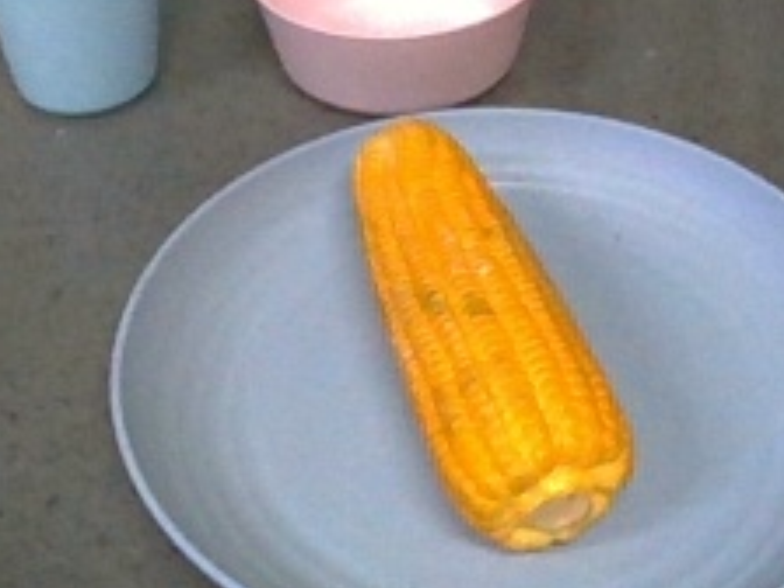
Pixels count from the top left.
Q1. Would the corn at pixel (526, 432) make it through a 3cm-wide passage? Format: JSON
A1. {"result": false}

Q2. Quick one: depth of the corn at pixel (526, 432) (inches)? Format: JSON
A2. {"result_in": 14}

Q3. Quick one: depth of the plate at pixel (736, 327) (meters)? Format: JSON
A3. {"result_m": 0.43}

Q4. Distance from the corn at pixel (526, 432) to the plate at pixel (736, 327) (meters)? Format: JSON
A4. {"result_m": 0.11}

